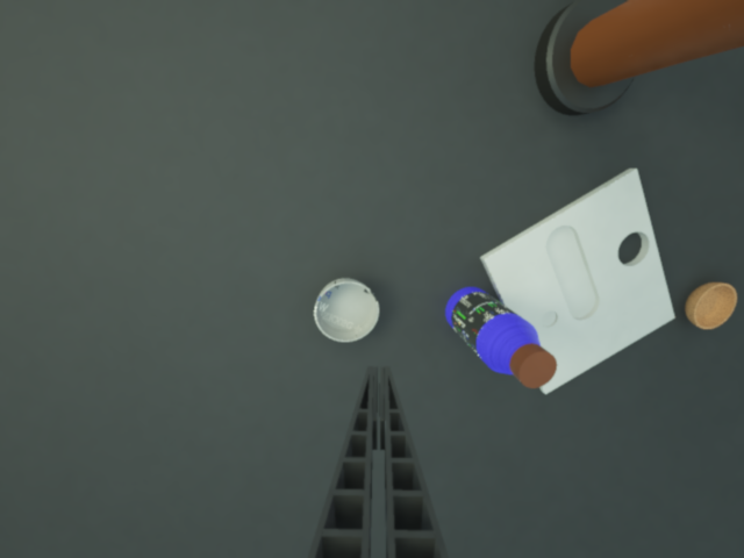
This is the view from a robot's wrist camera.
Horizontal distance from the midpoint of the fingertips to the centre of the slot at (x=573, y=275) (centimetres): 24
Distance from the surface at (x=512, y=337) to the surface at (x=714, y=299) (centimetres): 33
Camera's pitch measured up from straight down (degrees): 19
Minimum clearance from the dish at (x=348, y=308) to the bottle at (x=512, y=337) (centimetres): 8
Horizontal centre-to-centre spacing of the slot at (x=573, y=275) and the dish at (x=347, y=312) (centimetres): 24
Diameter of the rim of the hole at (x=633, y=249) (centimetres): 4
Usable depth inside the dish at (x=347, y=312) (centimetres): 2
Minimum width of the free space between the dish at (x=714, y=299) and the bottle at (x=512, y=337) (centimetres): 24
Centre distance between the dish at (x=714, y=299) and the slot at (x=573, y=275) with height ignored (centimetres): 19
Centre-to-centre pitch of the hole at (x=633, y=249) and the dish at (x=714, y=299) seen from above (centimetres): 14
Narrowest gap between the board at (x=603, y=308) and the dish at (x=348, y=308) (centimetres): 11
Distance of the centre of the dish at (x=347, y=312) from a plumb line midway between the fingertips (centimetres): 3
